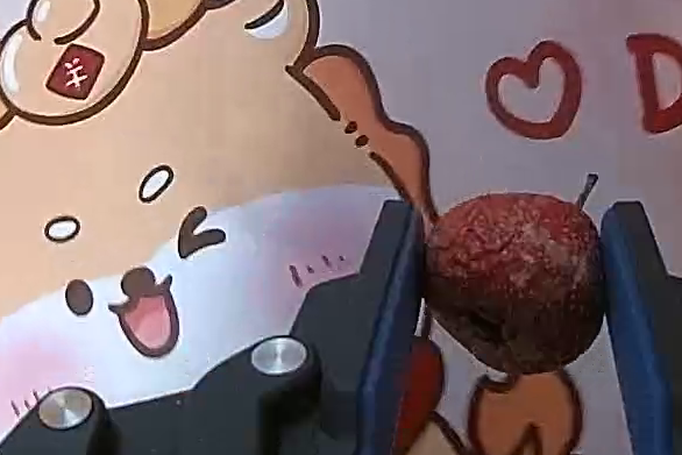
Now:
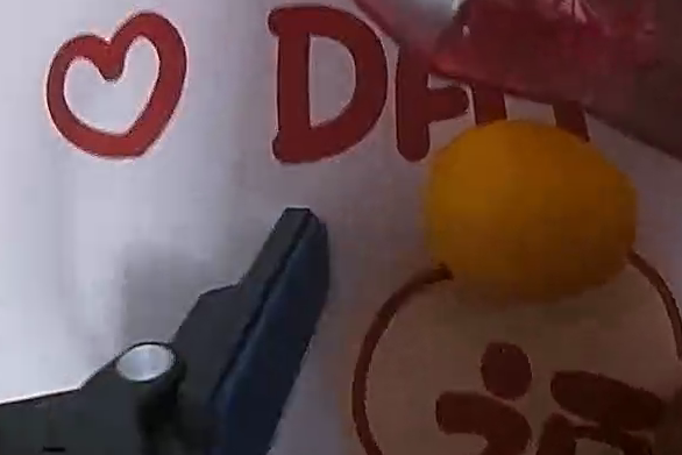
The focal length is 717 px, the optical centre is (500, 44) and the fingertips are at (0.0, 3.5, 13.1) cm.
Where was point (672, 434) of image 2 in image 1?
out of view
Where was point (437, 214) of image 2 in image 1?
out of view
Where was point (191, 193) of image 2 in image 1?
[598, 156]
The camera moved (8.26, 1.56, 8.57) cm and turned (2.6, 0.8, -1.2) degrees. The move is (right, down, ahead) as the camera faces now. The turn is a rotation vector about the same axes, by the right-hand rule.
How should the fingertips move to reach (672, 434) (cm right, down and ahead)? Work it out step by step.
In image 1: out of view, so can't triangulate
Depth by eye ≈ 11.7 cm
Right of the camera ≈ 3.2 cm
Down from the camera ≈ 7.3 cm
From the fingertips = (right, down, depth) - fingertips = (3.2, 7.3, 11.7) - (0.0, 3.5, 13.1) = (3.2, 3.8, -1.4) cm
Between the fingers? no
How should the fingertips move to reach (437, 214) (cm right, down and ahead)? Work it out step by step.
In image 1: out of view, so can't triangulate
Depth by eye ≈ 11.6 cm
Right of the camera = (x - centre x) · depth / focal length = (437 - 500) · 11.6 / 717 = -1.0 cm
Down from the camera = (y - centre y) · depth / focal length = (214 - 44) · 11.6 / 717 = 2.8 cm
From the fingertips = (right, down, depth) - fingertips = (-1.0, 2.8, 11.6) - (0.0, 3.5, 13.1) = (-1.0, -0.7, -1.5) cm
Between the fingers? maybe
